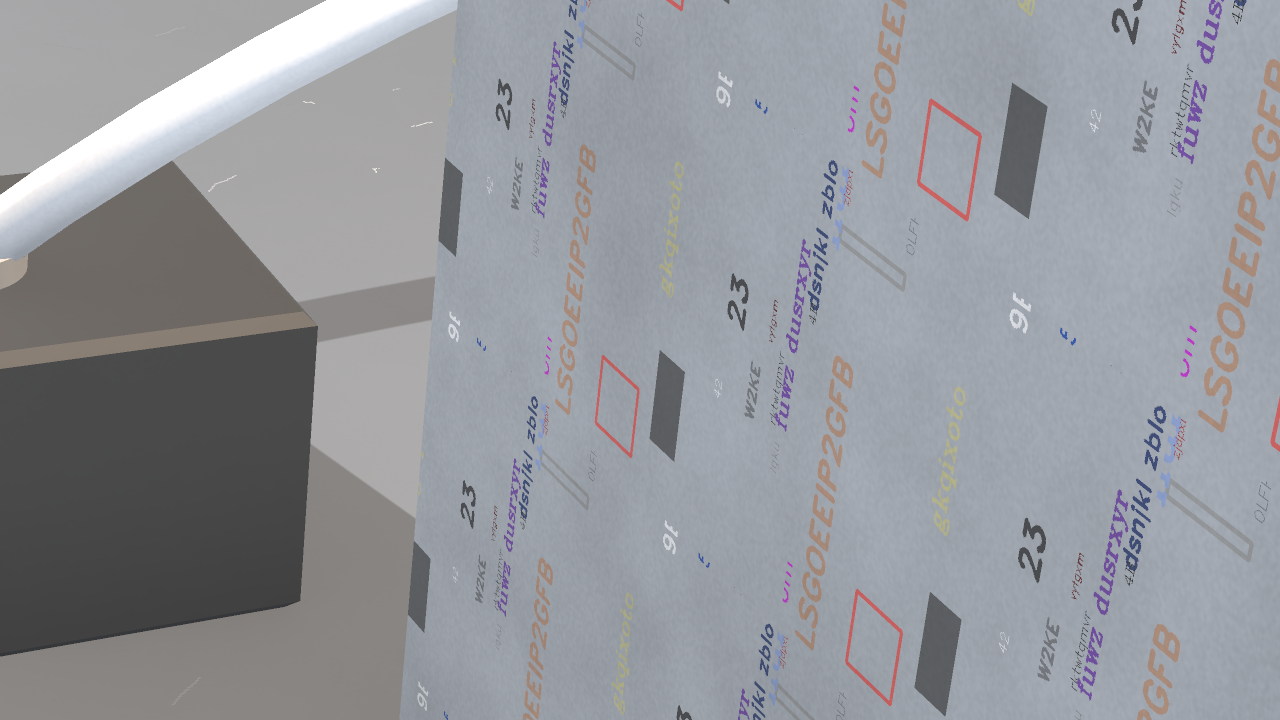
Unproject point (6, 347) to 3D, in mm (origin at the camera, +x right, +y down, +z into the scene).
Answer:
(-102, -2, 551)

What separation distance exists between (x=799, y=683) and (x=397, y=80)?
399 mm

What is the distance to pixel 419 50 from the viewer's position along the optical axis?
32.79 inches

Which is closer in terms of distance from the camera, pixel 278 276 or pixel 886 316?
pixel 886 316

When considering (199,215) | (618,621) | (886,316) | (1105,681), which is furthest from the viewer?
(199,215)

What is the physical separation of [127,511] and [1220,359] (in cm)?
26.4

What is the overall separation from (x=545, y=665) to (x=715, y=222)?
0.091 m

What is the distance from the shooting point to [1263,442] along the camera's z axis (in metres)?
0.349

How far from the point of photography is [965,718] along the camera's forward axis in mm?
406

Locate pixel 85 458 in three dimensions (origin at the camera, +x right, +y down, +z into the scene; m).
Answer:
(-0.091, 0.016, 0.563)

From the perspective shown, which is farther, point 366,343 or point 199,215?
point 366,343

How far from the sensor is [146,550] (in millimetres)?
577

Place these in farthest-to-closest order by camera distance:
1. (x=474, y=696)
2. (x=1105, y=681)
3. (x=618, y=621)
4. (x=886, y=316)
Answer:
1. (x=474, y=696)
2. (x=618, y=621)
3. (x=886, y=316)
4. (x=1105, y=681)

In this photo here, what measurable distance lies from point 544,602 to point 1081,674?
132 millimetres

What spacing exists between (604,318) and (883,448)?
0.069 m

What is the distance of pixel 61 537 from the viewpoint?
56.8 centimetres

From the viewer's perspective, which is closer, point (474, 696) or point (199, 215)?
point (474, 696)

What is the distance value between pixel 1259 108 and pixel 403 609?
0.946 ft

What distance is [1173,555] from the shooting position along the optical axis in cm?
36.5

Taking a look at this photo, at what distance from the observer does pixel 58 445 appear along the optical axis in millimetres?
560

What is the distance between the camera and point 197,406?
56.9 cm

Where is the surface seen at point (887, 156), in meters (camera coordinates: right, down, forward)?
(0.029, -0.024, 0.403)

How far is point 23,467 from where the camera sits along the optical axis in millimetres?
559
